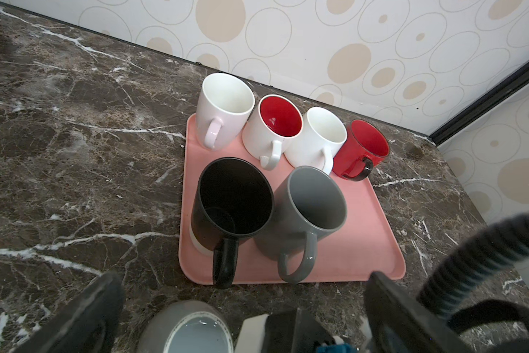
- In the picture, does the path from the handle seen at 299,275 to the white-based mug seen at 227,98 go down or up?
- Up.
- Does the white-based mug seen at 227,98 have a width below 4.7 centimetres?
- Nope.
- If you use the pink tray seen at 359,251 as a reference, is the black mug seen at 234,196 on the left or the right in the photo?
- Left.
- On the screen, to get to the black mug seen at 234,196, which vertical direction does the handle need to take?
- Up.
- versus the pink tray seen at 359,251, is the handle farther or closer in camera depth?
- Closer.
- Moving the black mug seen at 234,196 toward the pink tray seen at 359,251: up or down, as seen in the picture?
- Down.
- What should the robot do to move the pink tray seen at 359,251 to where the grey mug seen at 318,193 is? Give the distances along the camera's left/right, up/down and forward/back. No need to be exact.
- 9 centimetres to the left, 10 centimetres up, 8 centimetres back.
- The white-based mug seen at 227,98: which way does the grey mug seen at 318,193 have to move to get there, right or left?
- Left.
